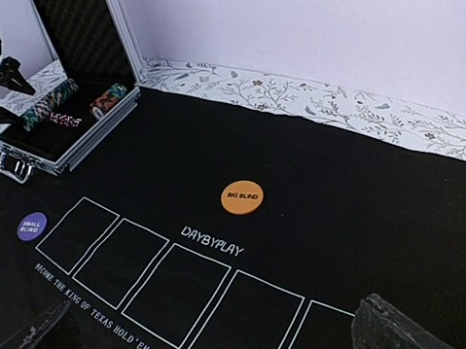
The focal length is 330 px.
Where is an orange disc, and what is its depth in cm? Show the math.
Pixel: (242, 196)
Endpoints: (221, 197), (263, 197)
Span in pixels = 263 - 221 = 42 px
Physical span ~ 4.8 cm
Depth = focal length * physical span / span in pixels = 330 * 4.8 / 42 = 37.7 cm
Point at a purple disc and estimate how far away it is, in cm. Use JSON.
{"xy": [32, 226], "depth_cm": 38.4}
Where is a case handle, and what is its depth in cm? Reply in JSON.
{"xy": [23, 170], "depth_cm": 46.8}
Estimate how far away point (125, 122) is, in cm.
53.2
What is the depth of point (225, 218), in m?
0.357
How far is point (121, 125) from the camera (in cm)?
52.5
